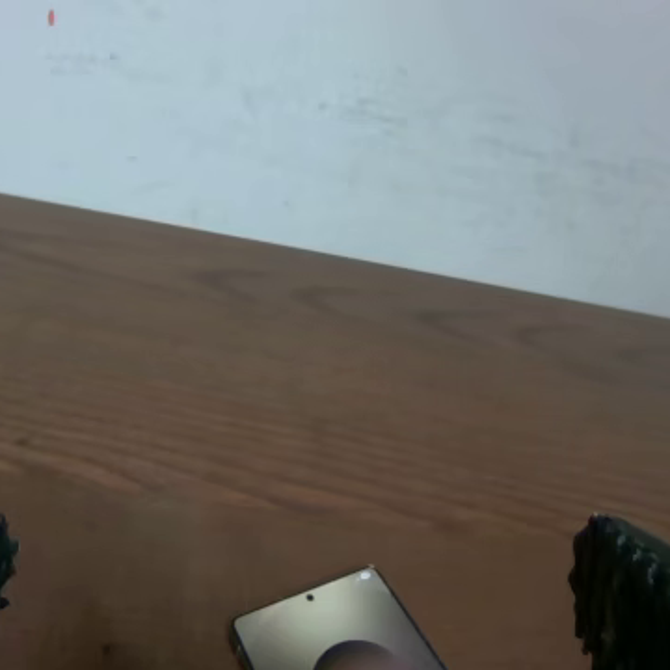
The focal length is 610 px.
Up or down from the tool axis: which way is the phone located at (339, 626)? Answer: Down
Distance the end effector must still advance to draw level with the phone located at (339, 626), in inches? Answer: 4.3 inches
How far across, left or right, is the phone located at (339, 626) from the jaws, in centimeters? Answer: Right 2.1 centimeters
